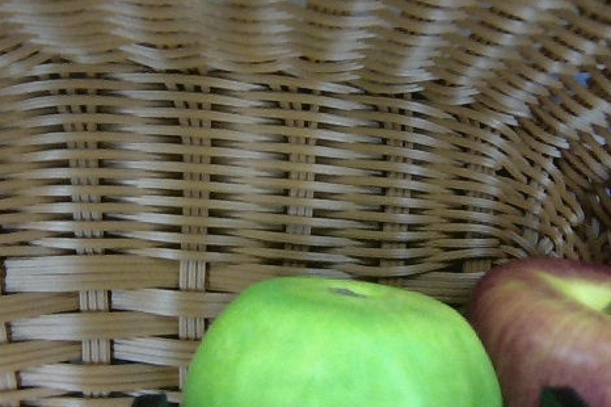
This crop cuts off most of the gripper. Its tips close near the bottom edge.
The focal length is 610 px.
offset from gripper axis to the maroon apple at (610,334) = Right 6.6 cm; up 2.0 cm.
